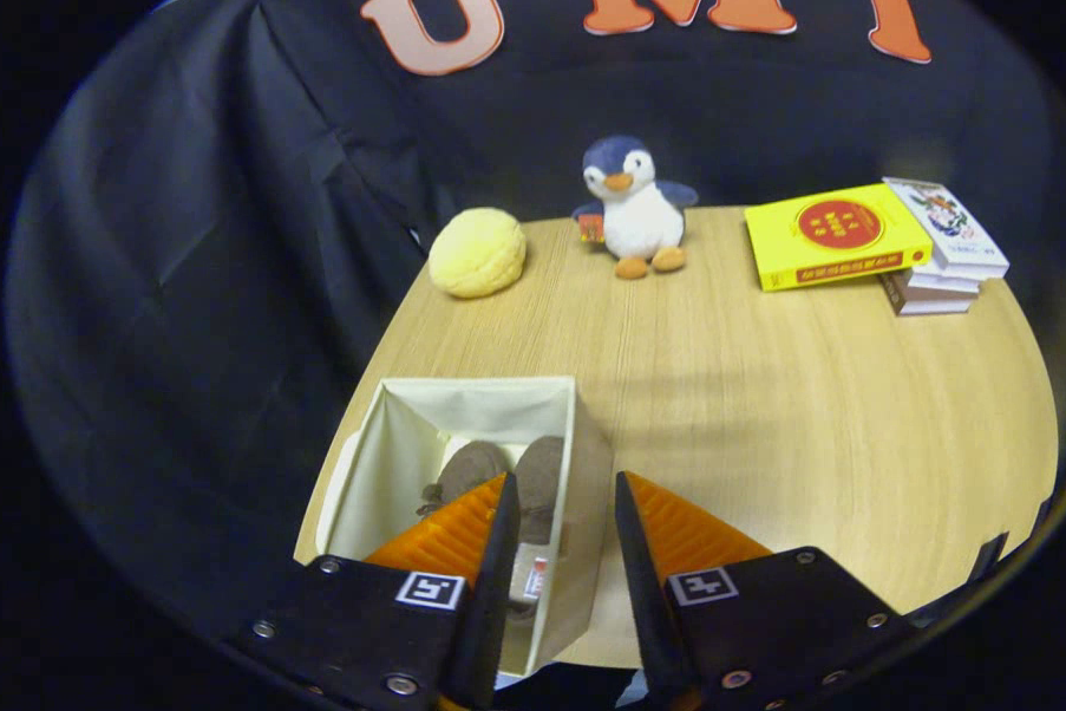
Is the width of the yellow round bun-like cushion located at (x=477, y=253) smaller than 20 cm? True or false?
=> true
Moving the storage box located at (x=409, y=438) toward the penguin plush toy: is that a move to the left or to the right in this view?
=> right
Assuming the storage box located at (x=409, y=438) stays put, should the penguin plush toy be carried down or up in the picture to reach it?
=> down
The storage box located at (x=409, y=438) remains still. In the picture, must the yellow round bun-like cushion located at (x=477, y=253) travel down or up to get to it?
=> down
Would getting the storage box located at (x=409, y=438) to the yellow round bun-like cushion located at (x=477, y=253) involve moving it closer to the camera or farther from the camera?
=> farther
